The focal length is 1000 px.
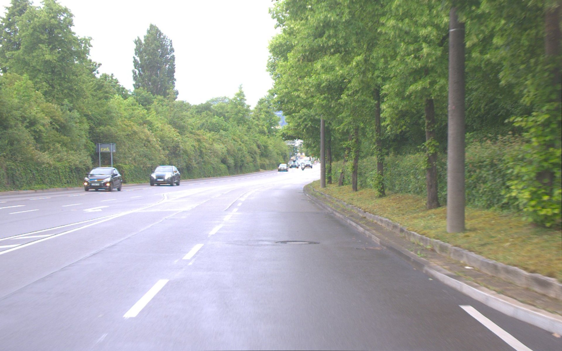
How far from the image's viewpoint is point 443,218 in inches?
804

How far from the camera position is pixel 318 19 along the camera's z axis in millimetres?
22242

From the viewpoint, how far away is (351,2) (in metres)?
22.4

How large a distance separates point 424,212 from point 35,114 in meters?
40.8

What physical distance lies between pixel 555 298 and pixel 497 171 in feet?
30.1

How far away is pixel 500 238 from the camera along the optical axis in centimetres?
1411

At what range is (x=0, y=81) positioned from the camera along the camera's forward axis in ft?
188

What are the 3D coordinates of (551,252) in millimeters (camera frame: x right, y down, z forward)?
(3215, 949, 11844)

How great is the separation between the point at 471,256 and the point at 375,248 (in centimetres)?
499

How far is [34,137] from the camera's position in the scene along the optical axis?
5528 cm

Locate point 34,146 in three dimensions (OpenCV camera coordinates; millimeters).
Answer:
(-13798, -1418, 56467)

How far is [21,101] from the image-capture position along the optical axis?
57.4 metres

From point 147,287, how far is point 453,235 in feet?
19.2

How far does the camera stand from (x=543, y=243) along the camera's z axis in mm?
12799

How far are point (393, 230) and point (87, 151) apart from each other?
48.8 metres

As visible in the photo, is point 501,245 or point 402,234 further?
point 402,234

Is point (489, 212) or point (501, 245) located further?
point (489, 212)

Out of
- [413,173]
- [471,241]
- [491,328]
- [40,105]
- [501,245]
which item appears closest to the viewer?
[491,328]

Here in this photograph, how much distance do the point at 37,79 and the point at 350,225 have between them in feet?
139

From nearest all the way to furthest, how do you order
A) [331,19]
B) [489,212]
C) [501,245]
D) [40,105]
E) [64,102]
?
[501,245] < [489,212] < [331,19] < [40,105] < [64,102]

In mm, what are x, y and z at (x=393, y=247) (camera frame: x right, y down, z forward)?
(2054, 1357, 18012)

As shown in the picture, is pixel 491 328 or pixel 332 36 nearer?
pixel 491 328

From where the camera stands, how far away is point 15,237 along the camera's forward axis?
1999 centimetres
